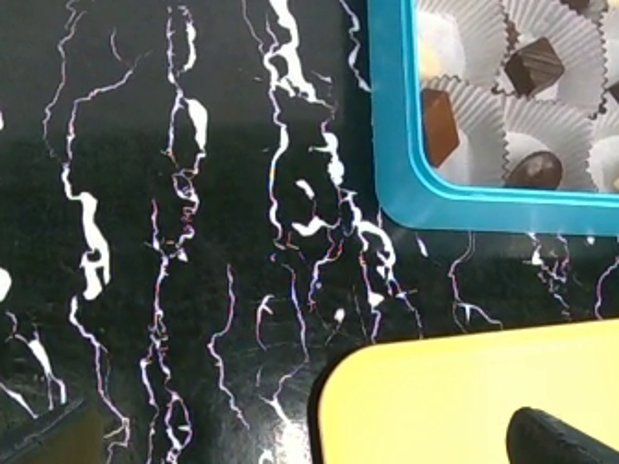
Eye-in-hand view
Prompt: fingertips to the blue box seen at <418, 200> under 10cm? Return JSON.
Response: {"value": false}

